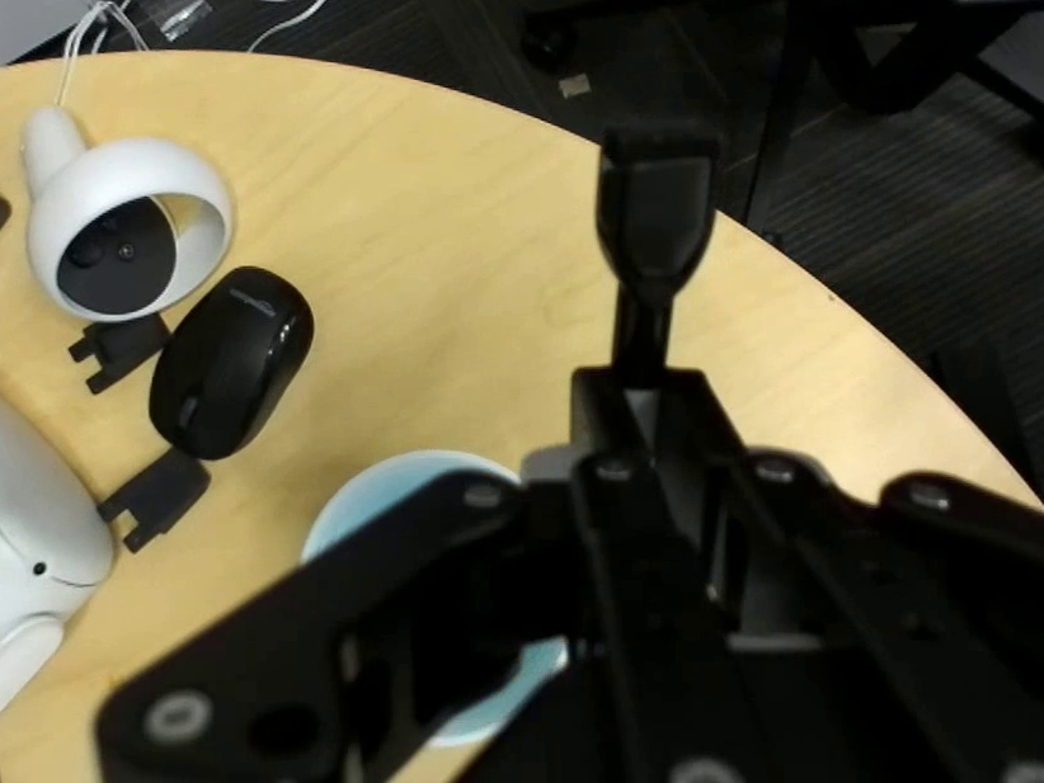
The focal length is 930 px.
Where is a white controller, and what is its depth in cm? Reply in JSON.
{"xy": [130, 231], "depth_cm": 45.3}
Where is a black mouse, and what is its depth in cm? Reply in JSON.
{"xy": [230, 363], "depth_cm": 42.9}
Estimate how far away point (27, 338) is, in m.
0.476
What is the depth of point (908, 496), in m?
0.121
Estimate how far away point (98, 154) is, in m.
0.394
